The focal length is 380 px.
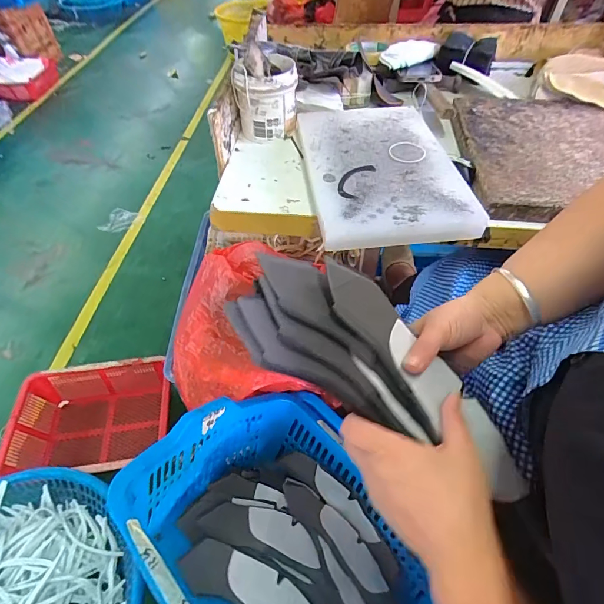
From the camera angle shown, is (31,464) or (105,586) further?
(31,464)

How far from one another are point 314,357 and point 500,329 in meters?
0.182

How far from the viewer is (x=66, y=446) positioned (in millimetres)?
1101

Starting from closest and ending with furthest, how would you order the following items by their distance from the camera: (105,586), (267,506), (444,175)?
(444,175), (267,506), (105,586)

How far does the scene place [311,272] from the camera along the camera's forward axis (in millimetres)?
363

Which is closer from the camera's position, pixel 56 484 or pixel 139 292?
pixel 56 484

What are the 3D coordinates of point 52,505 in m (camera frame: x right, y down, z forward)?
(-0.585, 0.478, 0.886)

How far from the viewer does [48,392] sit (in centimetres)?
106.9

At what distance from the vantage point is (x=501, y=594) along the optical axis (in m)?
0.220

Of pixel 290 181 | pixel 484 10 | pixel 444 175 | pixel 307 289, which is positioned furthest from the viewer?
pixel 484 10

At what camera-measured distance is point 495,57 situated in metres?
0.788

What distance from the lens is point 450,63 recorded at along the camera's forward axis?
2.458ft

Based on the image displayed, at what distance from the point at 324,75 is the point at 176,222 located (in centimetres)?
107.5

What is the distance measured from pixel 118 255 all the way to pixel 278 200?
1141 mm

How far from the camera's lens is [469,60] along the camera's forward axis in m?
0.769

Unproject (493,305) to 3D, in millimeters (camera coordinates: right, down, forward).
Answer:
(176, 4, 347)

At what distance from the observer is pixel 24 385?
100.8 centimetres

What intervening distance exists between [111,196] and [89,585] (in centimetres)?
167.1

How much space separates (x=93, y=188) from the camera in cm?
187.3

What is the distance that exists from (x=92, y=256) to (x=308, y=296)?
1381 millimetres

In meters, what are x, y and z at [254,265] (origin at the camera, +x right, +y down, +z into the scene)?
(-0.107, -0.083, 0.850)

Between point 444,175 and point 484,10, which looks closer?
point 444,175

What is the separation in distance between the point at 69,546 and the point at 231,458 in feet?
1.413
